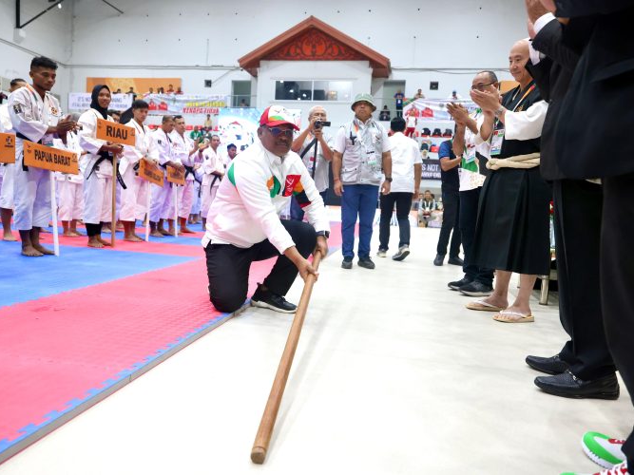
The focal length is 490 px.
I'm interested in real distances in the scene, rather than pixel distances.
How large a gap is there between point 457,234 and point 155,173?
3.53 metres

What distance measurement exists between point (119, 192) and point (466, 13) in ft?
51.0

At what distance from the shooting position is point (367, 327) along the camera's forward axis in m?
2.57

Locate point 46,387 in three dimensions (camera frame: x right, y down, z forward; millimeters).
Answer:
(-843, 466, 1496)

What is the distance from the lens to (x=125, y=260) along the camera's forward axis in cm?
419

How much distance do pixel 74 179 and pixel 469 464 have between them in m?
5.89

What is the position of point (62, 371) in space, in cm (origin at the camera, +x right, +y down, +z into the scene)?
(-86, 45, 162)

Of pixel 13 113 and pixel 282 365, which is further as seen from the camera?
pixel 13 113

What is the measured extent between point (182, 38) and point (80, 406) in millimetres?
19820

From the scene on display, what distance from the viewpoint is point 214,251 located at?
2703mm

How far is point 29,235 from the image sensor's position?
13.5 ft

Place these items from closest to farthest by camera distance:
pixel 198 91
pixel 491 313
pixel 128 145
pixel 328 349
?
pixel 328 349
pixel 491 313
pixel 128 145
pixel 198 91

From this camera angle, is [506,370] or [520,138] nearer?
[506,370]

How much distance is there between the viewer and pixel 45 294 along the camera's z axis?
2.71m

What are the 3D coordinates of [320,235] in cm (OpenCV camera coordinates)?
(2, -1, 277)

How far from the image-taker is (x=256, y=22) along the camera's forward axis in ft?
60.0

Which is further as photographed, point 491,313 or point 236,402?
point 491,313

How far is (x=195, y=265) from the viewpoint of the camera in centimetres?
417

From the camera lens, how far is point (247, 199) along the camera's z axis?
2402 mm

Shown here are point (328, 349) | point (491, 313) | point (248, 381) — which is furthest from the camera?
point (491, 313)

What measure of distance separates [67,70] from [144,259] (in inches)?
746

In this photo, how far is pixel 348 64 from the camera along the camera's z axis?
16182 millimetres

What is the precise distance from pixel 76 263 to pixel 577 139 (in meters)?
3.78
